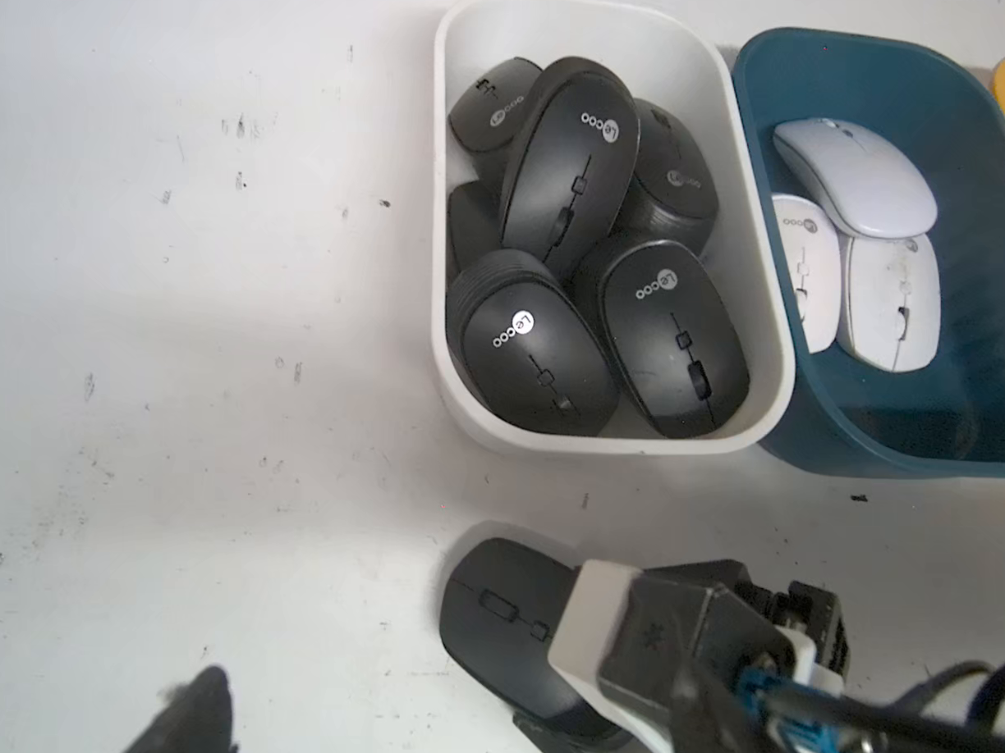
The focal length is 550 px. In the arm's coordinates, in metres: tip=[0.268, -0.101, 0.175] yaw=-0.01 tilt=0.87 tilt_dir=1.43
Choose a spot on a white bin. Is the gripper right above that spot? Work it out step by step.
White bin: at (442, 254)
Spot straight below the gripper: (394, 649)
Error right in the picture ≈ 0.013 m
Error up in the picture ≈ 0.149 m
Picture right, in the arm's axes = (cos(yaw), sin(yaw)) = (cos(-0.01), sin(-0.01)) = (1.000, -0.010)
Picture up, in the arm's axes = (-sin(yaw), cos(yaw)) = (0.010, 1.000)
Move = error right × picture right + error up × picture up = 0.013 × (1.000, -0.010) + 0.149 × (0.010, 1.000) = (0.014, 0.149) m
Goal = tip + move = (0.268, -0.101) + (0.014, 0.149) = (0.282, 0.048) m
Distance to move = √(0.014² + 0.149²) = 0.150 m
Lined up (within 0.02 m)? 0.150 ≥ 0.02, so no
